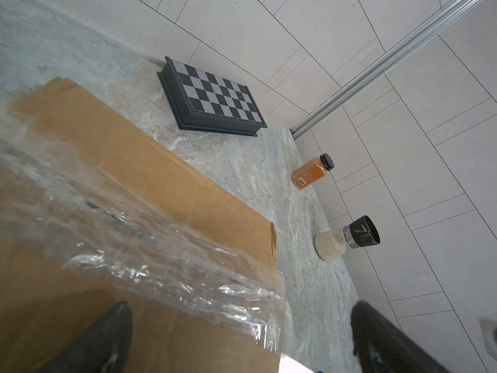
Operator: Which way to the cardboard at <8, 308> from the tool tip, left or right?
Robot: left
